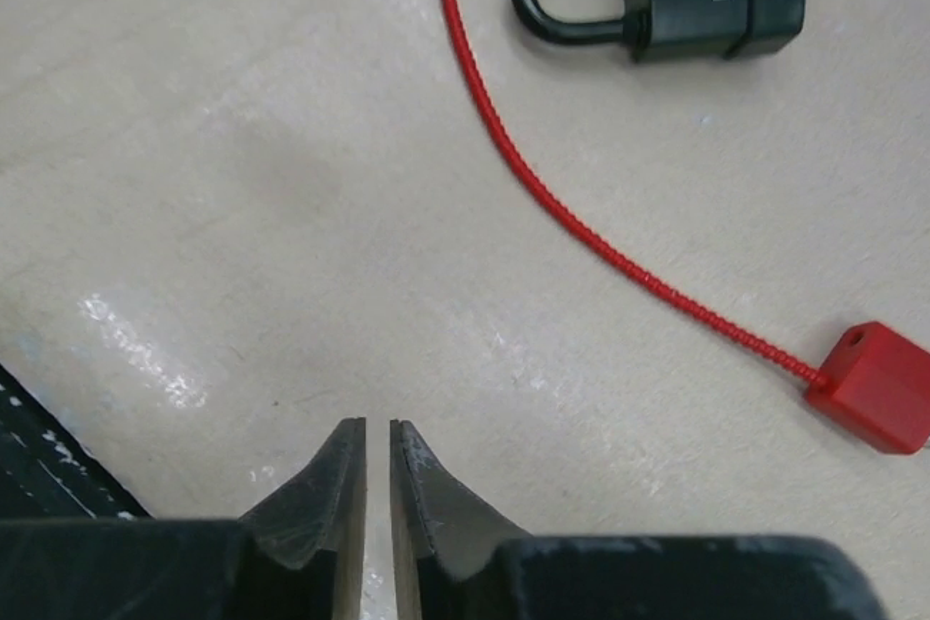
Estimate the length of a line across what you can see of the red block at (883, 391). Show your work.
True span ≈ 3.4 cm
Opposite edges: (856, 434), (913, 344)
Span in the image = √((913 − 856)² + (434 − 344)²) = 107 px
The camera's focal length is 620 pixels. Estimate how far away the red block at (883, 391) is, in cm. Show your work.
Depth = focal length × true span / span in the image = 620 × 3.4 / 107 = 19.7 cm
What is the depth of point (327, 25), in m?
0.22
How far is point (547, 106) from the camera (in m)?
0.22
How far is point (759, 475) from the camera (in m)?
0.22
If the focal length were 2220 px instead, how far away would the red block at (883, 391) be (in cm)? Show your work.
Depth = focal length × true span / span in the image = 2220 × 3.4 / 107 = 70.5 cm
